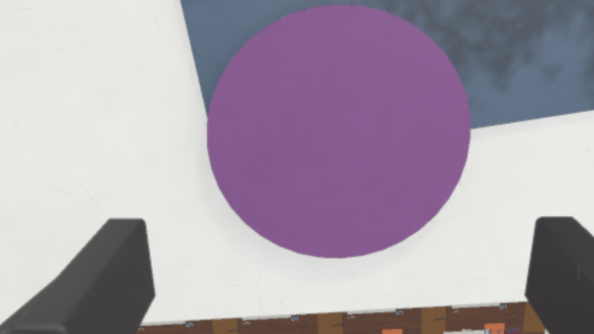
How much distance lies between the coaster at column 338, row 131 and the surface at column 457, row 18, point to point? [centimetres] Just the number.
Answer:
6
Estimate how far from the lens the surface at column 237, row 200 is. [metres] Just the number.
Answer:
0.20
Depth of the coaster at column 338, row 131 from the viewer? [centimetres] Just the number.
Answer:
19
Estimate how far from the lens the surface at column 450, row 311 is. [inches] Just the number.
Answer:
49
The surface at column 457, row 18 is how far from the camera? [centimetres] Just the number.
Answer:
18
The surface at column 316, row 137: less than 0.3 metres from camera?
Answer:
Yes
